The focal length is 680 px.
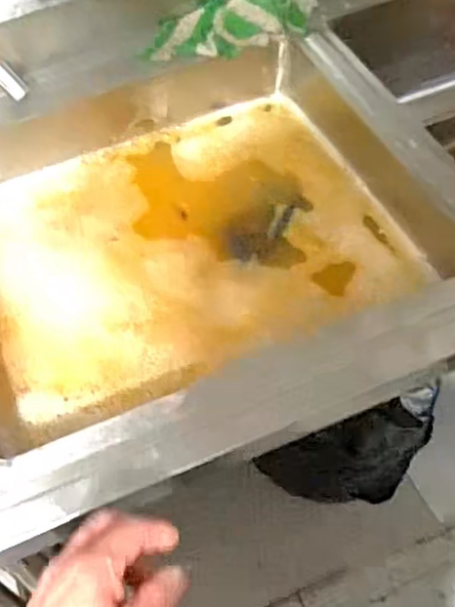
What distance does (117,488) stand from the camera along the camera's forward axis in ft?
1.837

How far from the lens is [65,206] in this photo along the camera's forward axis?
2.822ft

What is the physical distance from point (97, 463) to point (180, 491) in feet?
2.717

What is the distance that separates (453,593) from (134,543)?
1151 mm

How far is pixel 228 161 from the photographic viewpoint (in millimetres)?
885

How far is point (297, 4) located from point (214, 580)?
1041 mm

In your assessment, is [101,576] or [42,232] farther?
[42,232]

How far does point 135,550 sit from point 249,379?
0.291m

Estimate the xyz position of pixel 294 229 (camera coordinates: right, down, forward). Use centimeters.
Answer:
(7.9, -8.8, 82.3)

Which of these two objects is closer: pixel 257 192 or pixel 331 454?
pixel 257 192

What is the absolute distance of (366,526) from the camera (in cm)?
141.7

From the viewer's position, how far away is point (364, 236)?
81.3 centimetres

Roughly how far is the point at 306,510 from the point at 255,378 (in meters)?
0.799

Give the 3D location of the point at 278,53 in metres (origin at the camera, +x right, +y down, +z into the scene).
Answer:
(0.066, -0.327, 0.895)

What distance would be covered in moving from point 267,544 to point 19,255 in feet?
2.761

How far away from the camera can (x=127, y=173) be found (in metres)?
0.889

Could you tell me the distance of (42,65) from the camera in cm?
84.6

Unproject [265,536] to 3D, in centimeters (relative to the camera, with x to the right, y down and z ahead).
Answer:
(7.3, 46.7, 137.7)

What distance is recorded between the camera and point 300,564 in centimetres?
137.5

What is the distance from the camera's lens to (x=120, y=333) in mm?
747

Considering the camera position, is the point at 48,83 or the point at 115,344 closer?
the point at 115,344

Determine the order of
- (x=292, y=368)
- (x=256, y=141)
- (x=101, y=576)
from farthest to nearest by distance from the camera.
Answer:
(x=256, y=141) > (x=292, y=368) > (x=101, y=576)

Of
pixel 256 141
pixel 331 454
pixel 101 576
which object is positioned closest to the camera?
pixel 101 576
